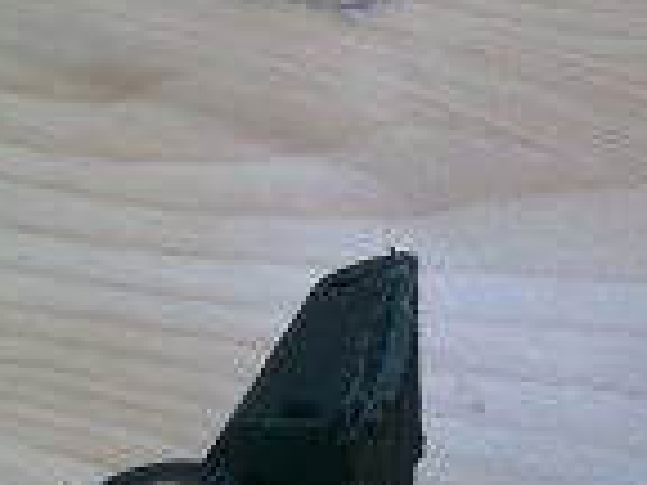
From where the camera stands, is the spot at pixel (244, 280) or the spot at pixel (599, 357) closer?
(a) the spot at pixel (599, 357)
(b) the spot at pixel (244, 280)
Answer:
a
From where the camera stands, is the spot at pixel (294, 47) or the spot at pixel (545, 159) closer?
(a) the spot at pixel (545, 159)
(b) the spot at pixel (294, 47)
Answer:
a
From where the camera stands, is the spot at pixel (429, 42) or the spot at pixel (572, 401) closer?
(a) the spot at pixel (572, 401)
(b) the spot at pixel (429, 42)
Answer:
a
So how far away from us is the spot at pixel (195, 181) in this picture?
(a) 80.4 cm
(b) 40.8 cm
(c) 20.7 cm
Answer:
c
